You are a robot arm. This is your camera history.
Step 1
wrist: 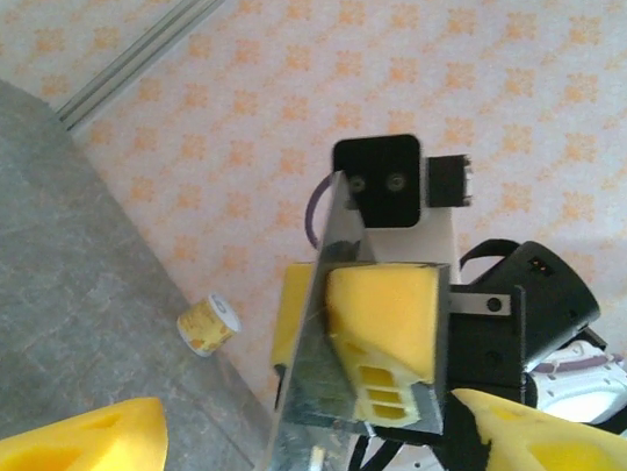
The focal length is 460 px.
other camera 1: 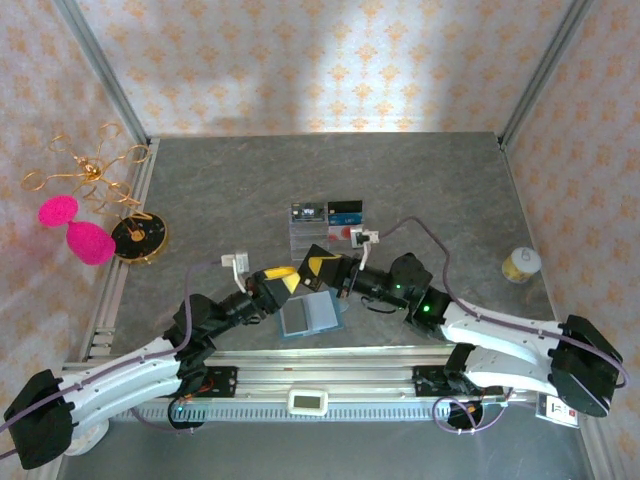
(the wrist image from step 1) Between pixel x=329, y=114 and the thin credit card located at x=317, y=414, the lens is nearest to the thin credit card located at x=317, y=414.
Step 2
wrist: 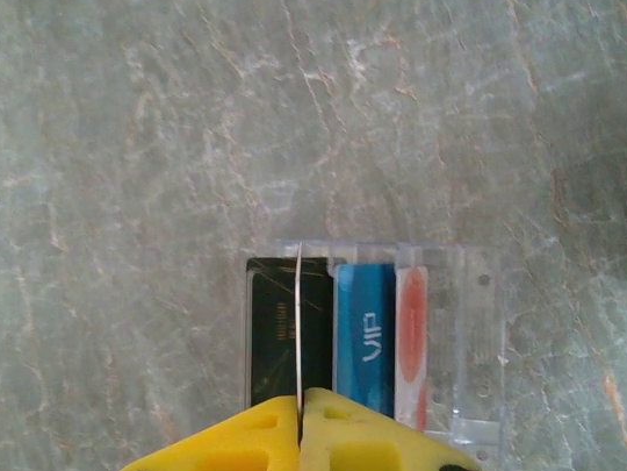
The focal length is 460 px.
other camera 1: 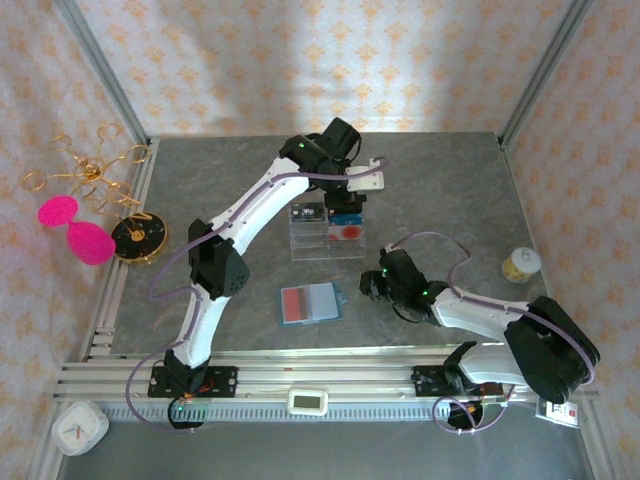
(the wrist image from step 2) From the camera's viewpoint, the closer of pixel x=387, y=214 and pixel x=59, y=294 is pixel x=387, y=214.
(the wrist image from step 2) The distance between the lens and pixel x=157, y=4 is 12.4 inches.
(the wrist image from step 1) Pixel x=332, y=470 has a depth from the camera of 5.0 inches.
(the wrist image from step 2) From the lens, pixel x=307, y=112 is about 11.3 inches away.
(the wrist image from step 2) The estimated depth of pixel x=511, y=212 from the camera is 10.1 inches.
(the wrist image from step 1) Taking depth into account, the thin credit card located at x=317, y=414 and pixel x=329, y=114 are 28.6 inches apart.
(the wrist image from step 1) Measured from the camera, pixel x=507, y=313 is 7.0 inches away.
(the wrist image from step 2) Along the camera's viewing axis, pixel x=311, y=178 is 11.2 inches out.
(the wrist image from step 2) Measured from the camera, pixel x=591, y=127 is 9.8 inches away.
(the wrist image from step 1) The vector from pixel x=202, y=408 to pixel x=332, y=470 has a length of 18.9 inches.
